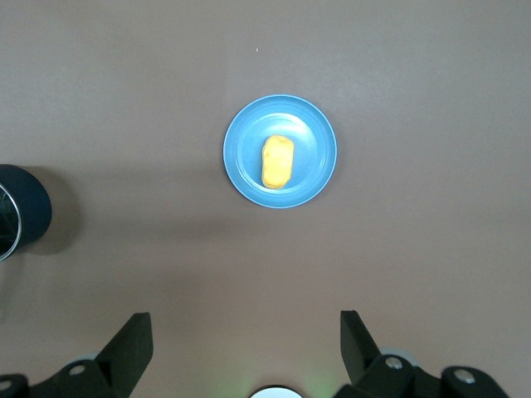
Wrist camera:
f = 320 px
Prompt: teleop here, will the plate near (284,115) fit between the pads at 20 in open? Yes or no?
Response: Yes

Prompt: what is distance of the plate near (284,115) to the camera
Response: Around 561 mm

